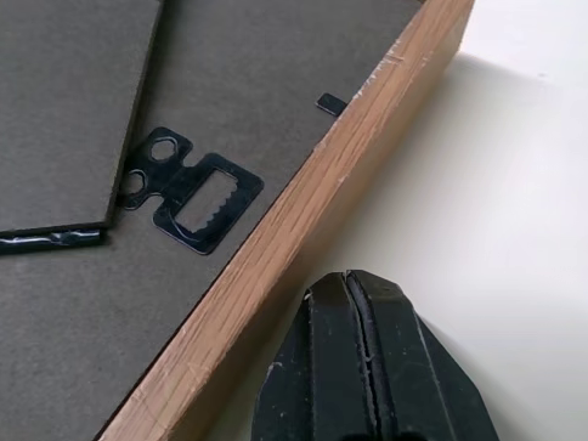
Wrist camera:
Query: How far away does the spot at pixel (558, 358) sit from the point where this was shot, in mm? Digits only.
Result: 93
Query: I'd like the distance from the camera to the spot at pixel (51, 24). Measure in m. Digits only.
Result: 0.124
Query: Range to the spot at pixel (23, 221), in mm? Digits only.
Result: 97
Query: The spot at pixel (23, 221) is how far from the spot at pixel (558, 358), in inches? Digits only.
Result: 4.4
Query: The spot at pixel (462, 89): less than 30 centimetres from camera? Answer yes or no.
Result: yes
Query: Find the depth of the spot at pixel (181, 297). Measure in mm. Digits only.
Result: 87
